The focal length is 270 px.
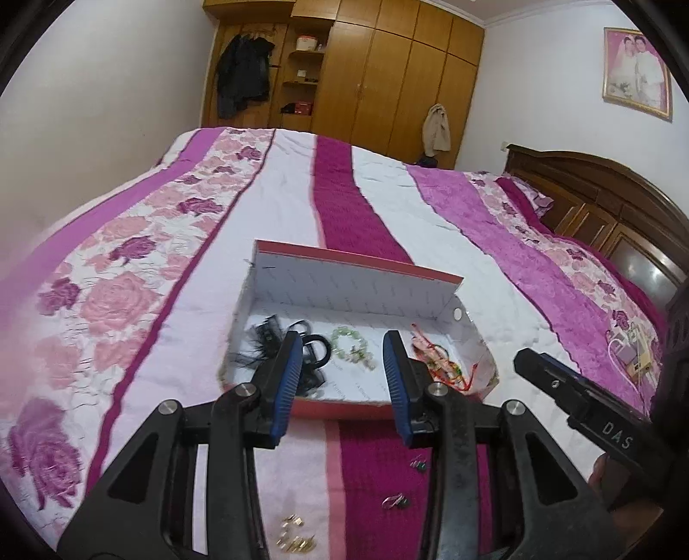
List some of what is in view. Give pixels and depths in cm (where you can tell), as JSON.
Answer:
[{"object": "black hair bow", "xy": [267, 340], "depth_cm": 22.6}, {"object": "wooden headboard", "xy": [603, 203]}, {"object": "shallow white-lined box", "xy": [345, 280], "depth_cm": 32.1}, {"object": "wooden wardrobe", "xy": [379, 73], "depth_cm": 197.5}, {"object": "green bead bracelet", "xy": [351, 347]}]

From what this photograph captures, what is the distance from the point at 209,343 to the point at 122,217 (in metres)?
0.42

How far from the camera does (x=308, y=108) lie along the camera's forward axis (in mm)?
2313

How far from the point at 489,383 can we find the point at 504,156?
2264 mm

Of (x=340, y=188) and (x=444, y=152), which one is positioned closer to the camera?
(x=340, y=188)

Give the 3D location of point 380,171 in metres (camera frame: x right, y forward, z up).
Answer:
(0.183, 1.114, 0.461)

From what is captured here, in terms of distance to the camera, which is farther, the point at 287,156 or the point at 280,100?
the point at 280,100

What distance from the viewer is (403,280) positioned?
32.5cm

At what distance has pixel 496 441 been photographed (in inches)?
2.31

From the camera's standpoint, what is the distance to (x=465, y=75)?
1.96m

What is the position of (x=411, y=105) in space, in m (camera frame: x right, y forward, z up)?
(0.706, 2.166, 1.671)

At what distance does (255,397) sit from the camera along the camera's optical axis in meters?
0.07

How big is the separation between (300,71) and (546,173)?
259.1 cm

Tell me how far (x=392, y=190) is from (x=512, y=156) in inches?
55.94

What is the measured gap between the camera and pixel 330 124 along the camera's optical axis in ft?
7.35

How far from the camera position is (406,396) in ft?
0.25

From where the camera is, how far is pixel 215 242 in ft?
1.35

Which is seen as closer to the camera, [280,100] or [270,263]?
[270,263]
